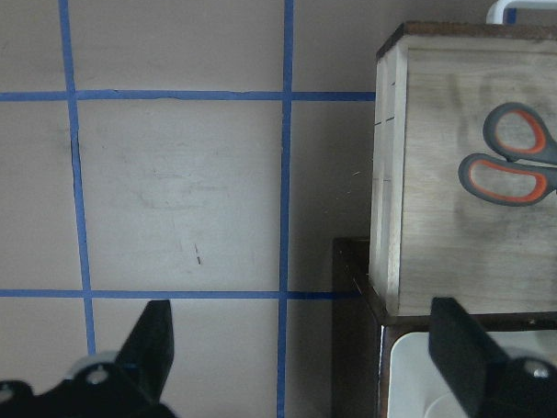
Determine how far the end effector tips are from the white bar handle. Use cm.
I'd put it at 32.4 cm.
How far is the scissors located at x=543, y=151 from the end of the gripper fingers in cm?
Distance is 32.3 cm.
